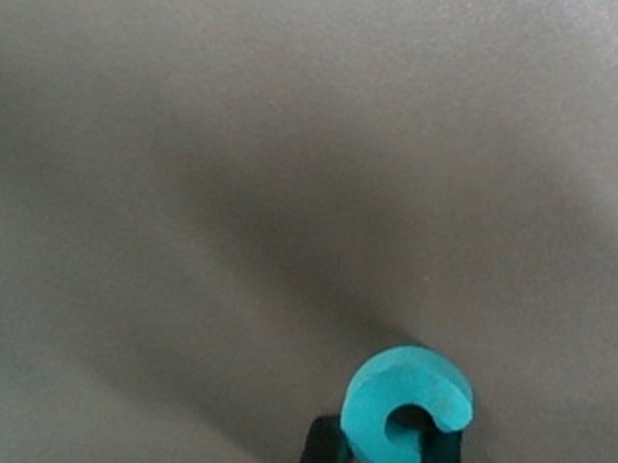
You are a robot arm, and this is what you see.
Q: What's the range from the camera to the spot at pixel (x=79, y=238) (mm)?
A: about 155 mm
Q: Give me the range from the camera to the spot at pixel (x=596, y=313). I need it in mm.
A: about 144 mm
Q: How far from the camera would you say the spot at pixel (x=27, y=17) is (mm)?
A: about 144 mm
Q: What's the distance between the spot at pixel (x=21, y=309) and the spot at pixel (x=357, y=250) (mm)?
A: about 66 mm
